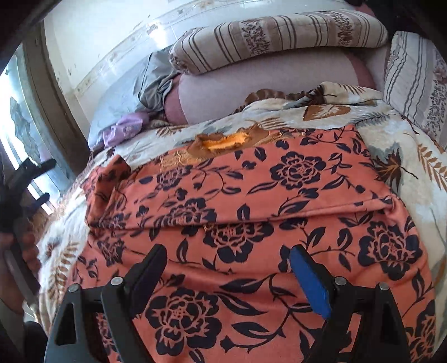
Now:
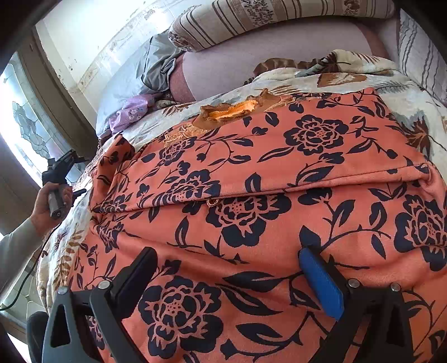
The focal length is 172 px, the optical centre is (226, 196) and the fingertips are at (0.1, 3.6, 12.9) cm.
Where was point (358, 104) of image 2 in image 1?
[338, 141]
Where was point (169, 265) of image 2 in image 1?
[173, 278]
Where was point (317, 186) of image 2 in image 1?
[294, 216]
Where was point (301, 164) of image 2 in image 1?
[283, 198]
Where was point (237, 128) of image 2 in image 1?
[229, 160]
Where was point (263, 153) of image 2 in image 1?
[252, 186]
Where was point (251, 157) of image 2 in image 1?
[241, 190]
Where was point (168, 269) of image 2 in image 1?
[172, 282]
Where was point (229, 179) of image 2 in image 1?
[223, 208]
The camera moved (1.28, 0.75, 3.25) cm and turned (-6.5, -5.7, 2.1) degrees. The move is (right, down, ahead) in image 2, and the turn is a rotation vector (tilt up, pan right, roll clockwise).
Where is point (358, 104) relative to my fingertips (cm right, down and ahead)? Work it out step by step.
In image 1: (338, 141)
Lens distortion: too large to triangulate
Estimated depth ≈ 15.3 cm
Right of the camera ≈ 17.8 cm
Down from the camera ≈ -12.4 cm
From the fingertips = (right, down, depth) - fingertips = (17.8, -12.4, 15.3) - (0.1, 3.6, 12.9) = (17.7, -16.0, 2.4) cm
Between the fingers? no
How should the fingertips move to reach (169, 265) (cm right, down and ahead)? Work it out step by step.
In image 1: (173, 278)
Lens distortion: large, but it mostly cancels out here
Without the rotation = (173, 278) rotated by (6.5, 5.7, -2.1) degrees = (196, 255)
Shift in x = 196 - 169 = 27 px
Pixels from centre = 196 - 226 = -30 px
Depth = (focal length · move right - pixels from centre · move ahead) / shift = (172 · 1.28 - (-30) · 3.25) / 27 = (220.16 - (-97.5)) / 27 = 317.66 / 27 = 11.8 cm
Right of the camera ≈ -4.3 cm
Down from the camera ≈ 5.3 cm
From the fingertips = (right, down, depth) - fingertips = (-4.3, 5.3, 11.8) - (0.1, 3.6, 12.9) = (-4.4, 1.7, -1.1) cm
Between the fingers? maybe
